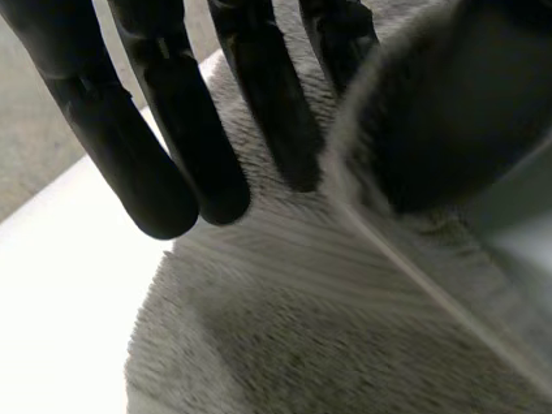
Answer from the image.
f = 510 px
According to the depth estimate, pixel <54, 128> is 62.5 cm from the camera.
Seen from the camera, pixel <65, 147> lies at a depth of 63.6 cm.
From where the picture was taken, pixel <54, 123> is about 62.3 cm away.
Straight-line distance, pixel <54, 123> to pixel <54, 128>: 0.6 cm.
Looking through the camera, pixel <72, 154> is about 64.1 cm away.
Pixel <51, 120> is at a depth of 62.1 cm.
